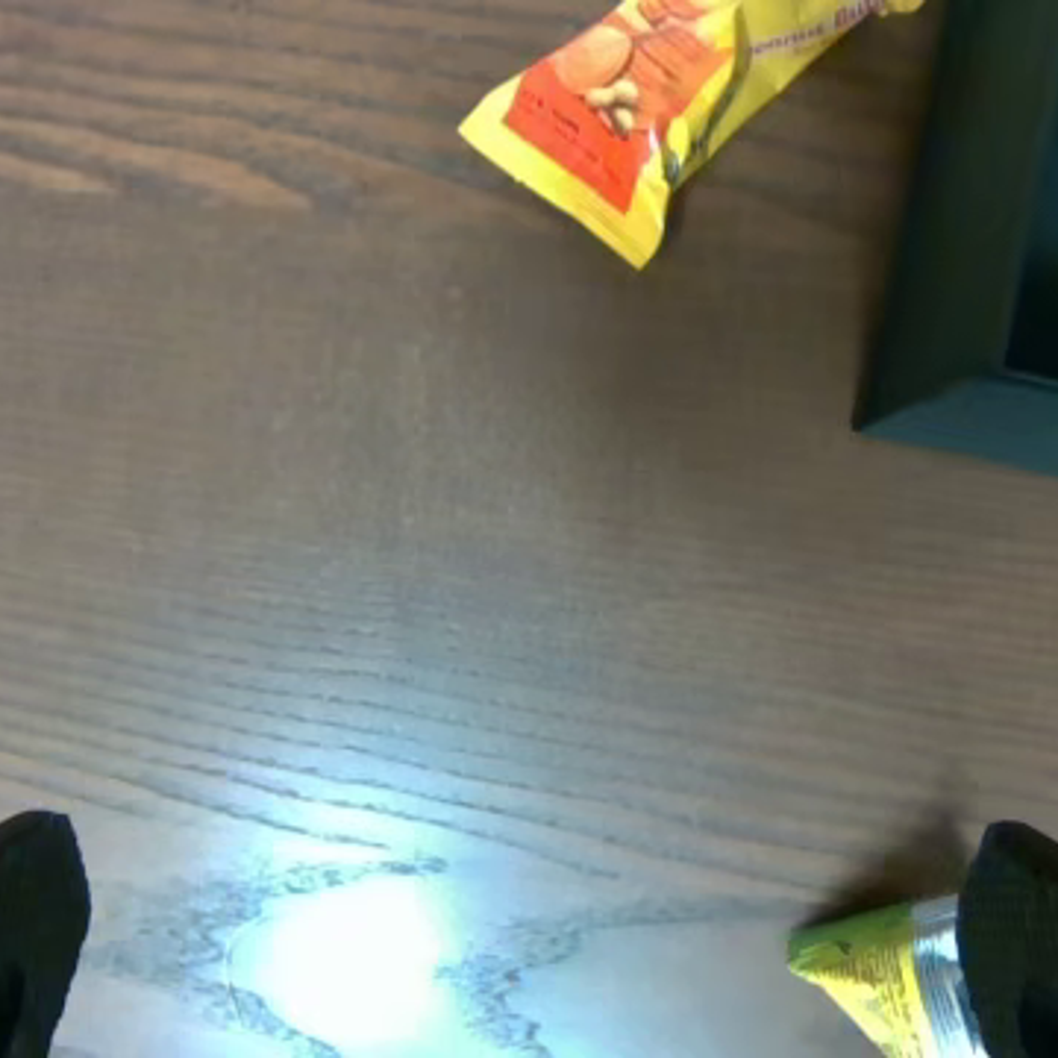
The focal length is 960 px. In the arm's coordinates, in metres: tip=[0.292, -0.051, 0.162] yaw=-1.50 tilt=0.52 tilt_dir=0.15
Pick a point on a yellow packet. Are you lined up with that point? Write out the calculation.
Yellow packet: pixel (603, 127)
Where the gripper would land: (541, 690)
Gap right in the image ≈ 0.016 m
Gap up in the image ≈ 0.148 m
Image right, in the arm's axes = (cos(yaw), sin(yaw)) = (cos(-1.50), sin(-1.50)) = (0.071, -0.997)
Image up, in the arm's axes = (-sin(yaw), cos(yaw)) = (0.997, 0.071)
Move = gap right · image right + gap up · image up = 0.016 · (0.071, -0.997) + 0.148 · (0.997, 0.071) = (0.149, -0.005) m
New position = tip + move = (0.292, -0.051) + (0.149, -0.005) = (0.441, -0.056) m
Length of the move = √(0.149² + (-0.005)²) = 0.149 m
Lined up (within 0.02 m)? 0.149 ≥ 0.02, so no
